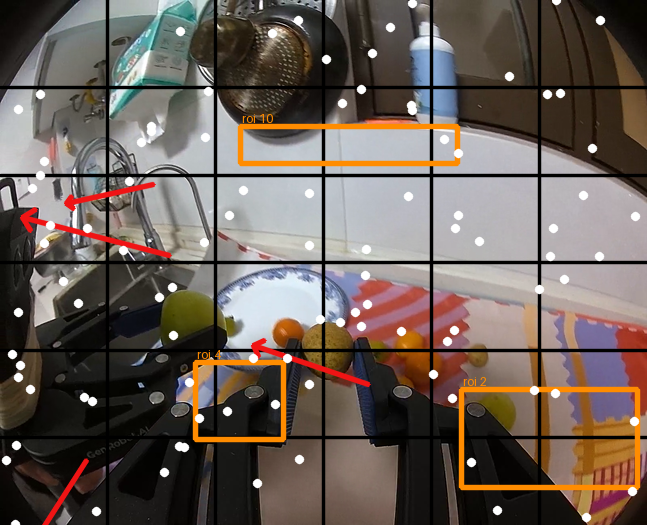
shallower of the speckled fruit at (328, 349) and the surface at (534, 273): speckled fruit at (328, 349)
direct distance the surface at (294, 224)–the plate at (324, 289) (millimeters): 133
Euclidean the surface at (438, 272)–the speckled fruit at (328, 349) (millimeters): 298
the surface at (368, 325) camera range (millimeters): 337
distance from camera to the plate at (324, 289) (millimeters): 396
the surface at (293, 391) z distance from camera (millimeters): 87
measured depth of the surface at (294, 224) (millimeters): 438
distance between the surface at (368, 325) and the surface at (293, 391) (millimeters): 260
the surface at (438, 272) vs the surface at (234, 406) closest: surface at (234, 406)
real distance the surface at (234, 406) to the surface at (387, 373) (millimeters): 55
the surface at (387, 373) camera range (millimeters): 86
